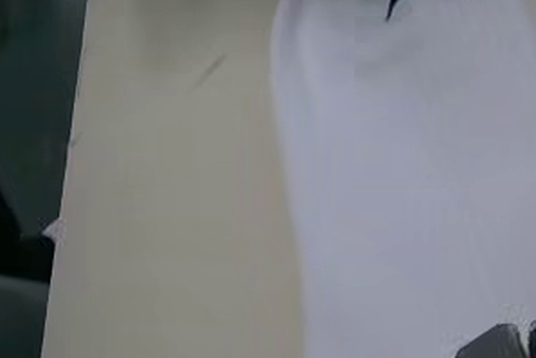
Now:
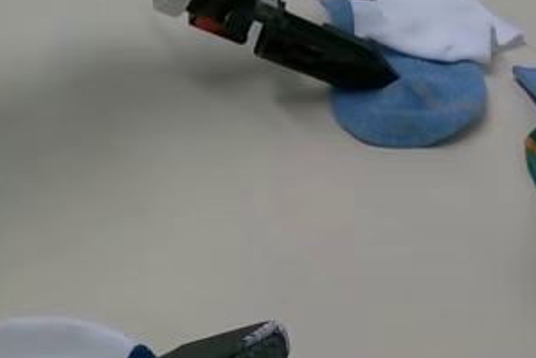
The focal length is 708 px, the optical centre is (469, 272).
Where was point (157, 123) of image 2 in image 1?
out of view
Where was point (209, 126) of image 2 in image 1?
out of view
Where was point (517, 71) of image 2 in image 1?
out of view
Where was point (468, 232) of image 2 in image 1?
out of view
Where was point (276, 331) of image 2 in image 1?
on the gripper
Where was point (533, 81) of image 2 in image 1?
out of view
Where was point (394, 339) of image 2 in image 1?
out of view
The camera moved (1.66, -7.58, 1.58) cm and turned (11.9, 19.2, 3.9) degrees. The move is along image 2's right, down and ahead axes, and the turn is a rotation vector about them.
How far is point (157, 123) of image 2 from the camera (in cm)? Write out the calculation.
In image 1: out of view, so can't triangulate
Estimated depth: about 31.3 cm
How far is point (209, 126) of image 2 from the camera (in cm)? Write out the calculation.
In image 1: out of view, so can't triangulate
Estimated depth: about 31.5 cm
